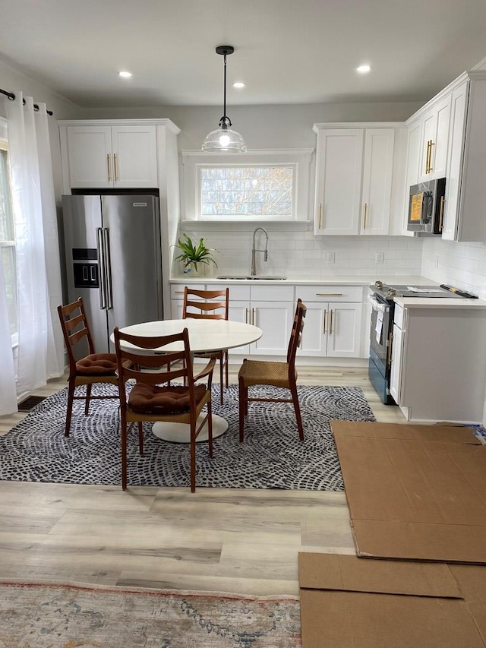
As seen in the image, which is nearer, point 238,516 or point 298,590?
point 298,590

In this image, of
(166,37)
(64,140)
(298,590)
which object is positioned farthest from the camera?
(64,140)

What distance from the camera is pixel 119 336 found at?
8.77 ft

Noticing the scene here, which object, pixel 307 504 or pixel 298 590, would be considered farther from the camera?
pixel 307 504

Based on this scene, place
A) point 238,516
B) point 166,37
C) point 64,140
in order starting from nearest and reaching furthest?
point 238,516 < point 166,37 < point 64,140

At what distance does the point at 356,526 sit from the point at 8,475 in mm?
2004

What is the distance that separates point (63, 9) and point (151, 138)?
76.5 inches

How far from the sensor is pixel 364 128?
4.86m

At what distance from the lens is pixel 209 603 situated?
1.95 metres

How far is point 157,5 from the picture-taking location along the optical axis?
280 cm

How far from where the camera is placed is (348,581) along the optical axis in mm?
2047

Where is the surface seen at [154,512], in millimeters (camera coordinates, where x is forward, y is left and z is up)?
(2564, 458, -975)

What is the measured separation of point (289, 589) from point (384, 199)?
3.96m

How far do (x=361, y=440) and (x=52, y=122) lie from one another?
4034mm

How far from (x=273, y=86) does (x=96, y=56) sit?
1.59m

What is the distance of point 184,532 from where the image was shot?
2400 millimetres

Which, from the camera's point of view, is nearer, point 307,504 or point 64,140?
point 307,504

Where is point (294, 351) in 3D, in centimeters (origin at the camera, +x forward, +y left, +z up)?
(325, -34, -18)

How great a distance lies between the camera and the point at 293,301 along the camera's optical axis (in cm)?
496

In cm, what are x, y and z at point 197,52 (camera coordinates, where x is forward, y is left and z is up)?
(357, 33, 195)

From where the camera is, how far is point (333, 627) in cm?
182

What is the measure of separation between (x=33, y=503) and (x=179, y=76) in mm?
3426

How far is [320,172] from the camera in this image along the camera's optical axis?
4.98 metres
